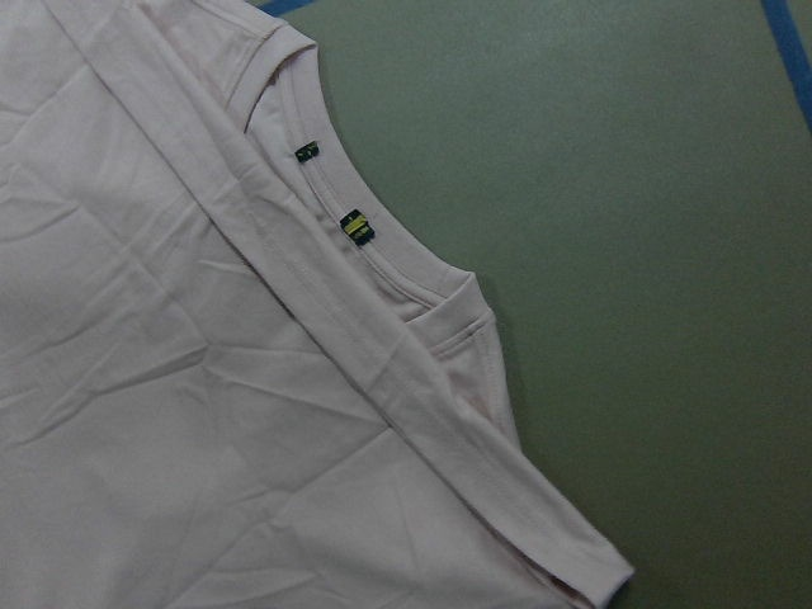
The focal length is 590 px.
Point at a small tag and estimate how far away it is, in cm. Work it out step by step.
Location: (357, 227)
Edges: (348, 215), (367, 240)
Apparent size = sqrt((367 - 348)**2 + (240 - 215)**2) = 31 px
True size ~ 1.6 cm
Depth = focal length * true size / apparent size = 590 * 1.6 / 31 = 30.5 cm
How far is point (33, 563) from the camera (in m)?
0.307
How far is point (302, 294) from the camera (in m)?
0.293
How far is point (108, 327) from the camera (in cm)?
31.5
